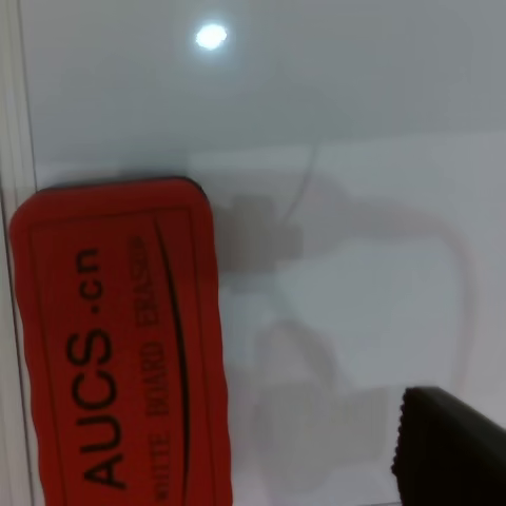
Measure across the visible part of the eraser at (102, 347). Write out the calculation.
True span: about 5.4 cm
Opposite edges: (26, 354), (221, 338)
Apparent span = sqrt((221 - 26)^2 + (354 - 338)^2) = 196 px
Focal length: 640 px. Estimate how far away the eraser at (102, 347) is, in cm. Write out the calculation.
Distance = focal length * true span / apparent span = 640 * 5.4 / 196 = 17.6 cm
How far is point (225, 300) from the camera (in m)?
0.194
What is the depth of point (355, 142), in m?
0.188
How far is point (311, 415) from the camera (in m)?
0.202
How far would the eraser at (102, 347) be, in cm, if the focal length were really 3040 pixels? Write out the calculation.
Distance = focal length * true span / apparent span = 3040 * 5.4 / 196 = 83.8 cm
